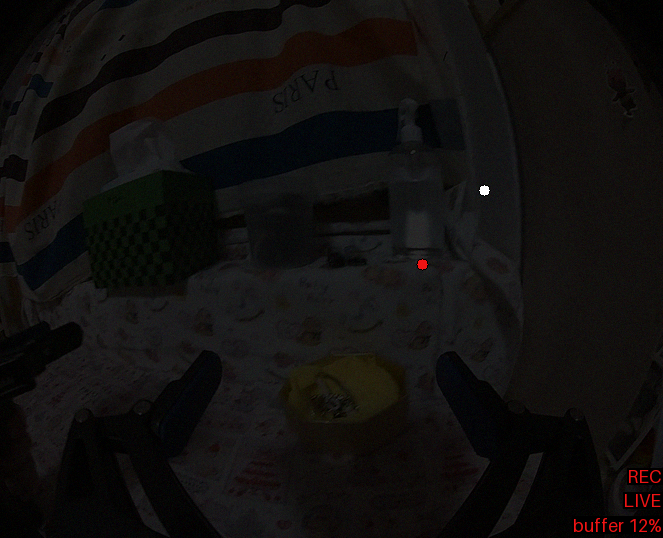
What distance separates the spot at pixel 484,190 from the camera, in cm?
31.3
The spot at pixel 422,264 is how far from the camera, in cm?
26.8
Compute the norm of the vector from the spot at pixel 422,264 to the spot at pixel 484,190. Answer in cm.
18.0
